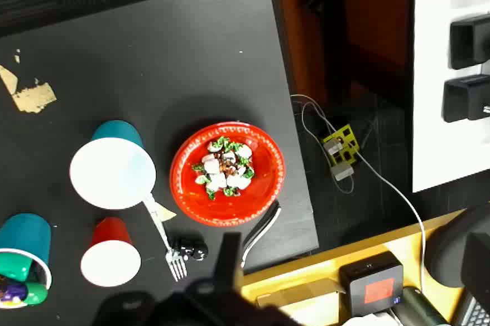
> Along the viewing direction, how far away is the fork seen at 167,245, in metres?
0.722 metres
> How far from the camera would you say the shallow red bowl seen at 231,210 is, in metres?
0.693 metres
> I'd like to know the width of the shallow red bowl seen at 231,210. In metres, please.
0.181 metres
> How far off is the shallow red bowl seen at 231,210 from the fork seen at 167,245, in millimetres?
134 millimetres
